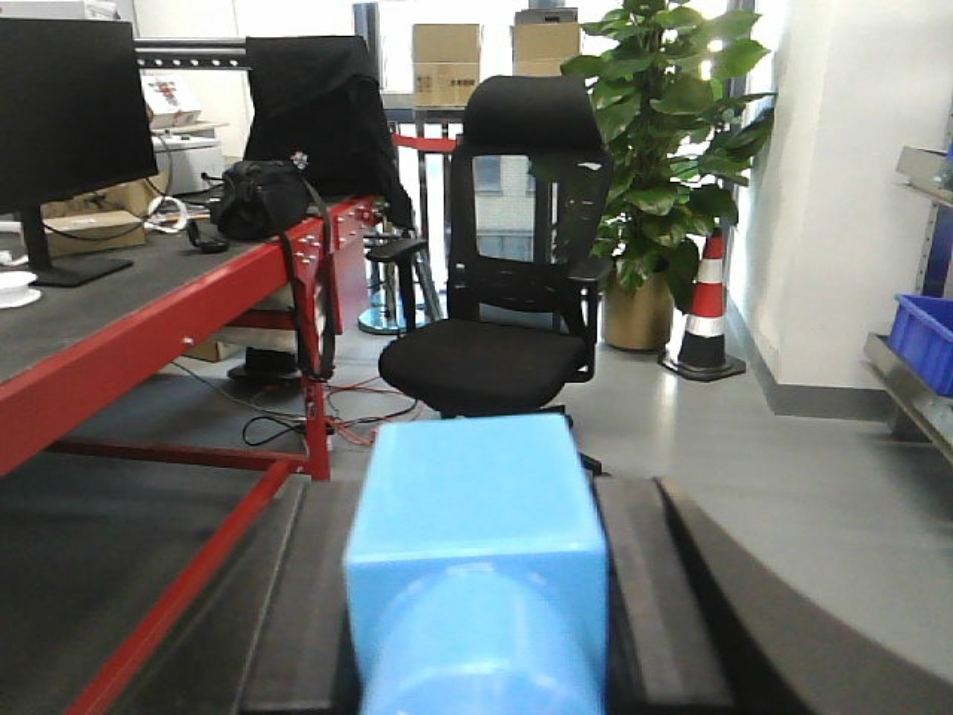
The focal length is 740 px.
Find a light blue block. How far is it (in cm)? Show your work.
Position in the image: (477, 551)
Edges: (346, 563), (608, 563)
Size in the image = 608 − 346 = 262 px
True size ≈ 2.9 cm
Depth = focal length × true size / size in the image = 740 × 2.9 / 262 = 8.2 cm
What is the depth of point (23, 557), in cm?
174.4
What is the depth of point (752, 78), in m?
2.74
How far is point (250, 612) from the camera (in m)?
0.08
